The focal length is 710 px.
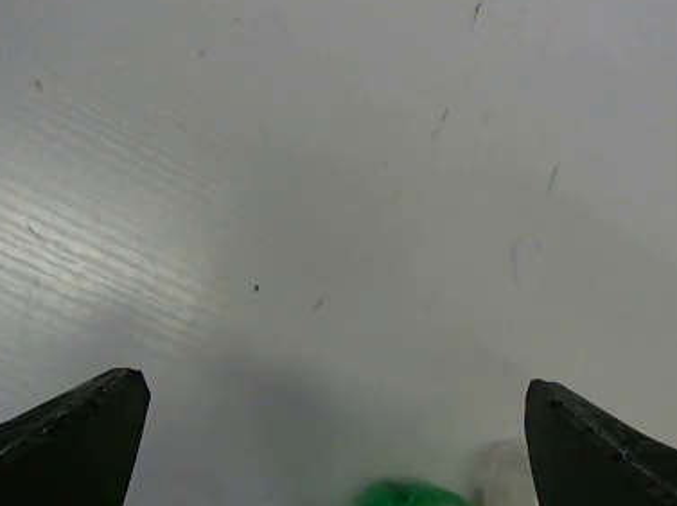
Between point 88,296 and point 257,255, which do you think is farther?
point 257,255

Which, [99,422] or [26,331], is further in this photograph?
[26,331]

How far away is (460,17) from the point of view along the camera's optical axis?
0.335m

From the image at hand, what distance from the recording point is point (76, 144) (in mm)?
277

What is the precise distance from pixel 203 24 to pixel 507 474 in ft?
0.779

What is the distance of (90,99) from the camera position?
0.919 ft

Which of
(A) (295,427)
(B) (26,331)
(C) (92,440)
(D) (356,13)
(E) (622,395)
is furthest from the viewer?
(E) (622,395)

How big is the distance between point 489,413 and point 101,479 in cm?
22.6

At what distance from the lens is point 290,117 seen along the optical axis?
0.304 metres

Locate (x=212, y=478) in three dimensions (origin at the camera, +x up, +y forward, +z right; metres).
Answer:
(-0.091, 0.279, -0.051)

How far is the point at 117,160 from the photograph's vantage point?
0.281 m

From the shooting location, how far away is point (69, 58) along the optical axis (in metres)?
0.279

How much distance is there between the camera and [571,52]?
35.3 centimetres

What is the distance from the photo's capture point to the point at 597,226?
0.348m

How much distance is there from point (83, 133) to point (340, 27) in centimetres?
11.8

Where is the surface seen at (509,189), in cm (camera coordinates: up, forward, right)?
(3.0, 33.4, 8.1)

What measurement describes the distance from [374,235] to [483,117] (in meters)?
0.080

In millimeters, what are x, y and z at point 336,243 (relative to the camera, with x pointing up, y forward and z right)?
(4, 305, -1)

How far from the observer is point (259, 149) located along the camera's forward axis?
0.299 meters

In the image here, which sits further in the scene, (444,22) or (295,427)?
(444,22)

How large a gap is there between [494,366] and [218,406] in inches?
5.04

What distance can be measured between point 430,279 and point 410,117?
73mm

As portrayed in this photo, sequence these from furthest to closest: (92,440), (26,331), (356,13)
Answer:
1. (356,13)
2. (26,331)
3. (92,440)
